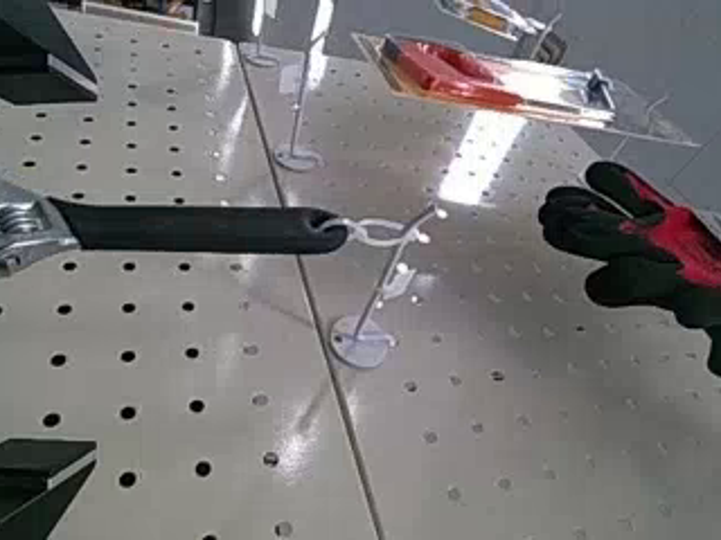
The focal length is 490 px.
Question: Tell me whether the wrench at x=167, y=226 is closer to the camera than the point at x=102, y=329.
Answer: yes

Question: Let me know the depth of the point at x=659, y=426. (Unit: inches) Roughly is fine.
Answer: Somewhere near 12 inches.

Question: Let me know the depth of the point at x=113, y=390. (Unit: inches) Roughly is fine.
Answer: I'd say 8 inches.

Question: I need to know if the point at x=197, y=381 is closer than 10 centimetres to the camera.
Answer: no

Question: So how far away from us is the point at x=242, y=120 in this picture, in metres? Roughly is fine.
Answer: The depth is 0.40 metres.

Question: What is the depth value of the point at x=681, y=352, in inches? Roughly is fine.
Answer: 14 inches or so.

